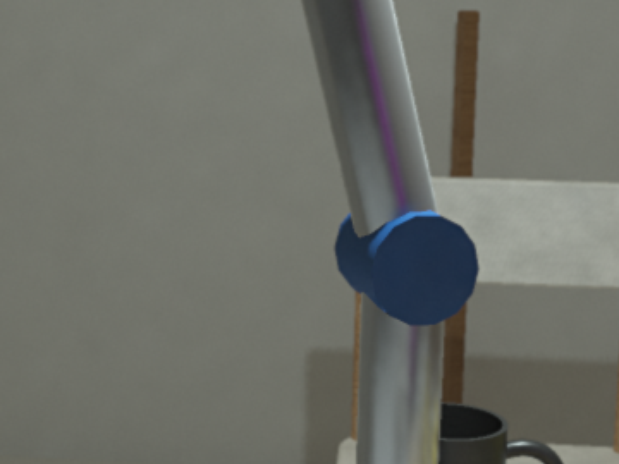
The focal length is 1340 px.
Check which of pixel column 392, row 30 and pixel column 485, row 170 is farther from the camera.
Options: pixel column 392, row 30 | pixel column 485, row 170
pixel column 485, row 170
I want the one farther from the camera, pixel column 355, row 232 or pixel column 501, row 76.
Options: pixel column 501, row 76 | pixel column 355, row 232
pixel column 501, row 76
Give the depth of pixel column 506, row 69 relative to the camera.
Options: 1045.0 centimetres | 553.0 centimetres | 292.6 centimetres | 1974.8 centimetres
292.6 centimetres
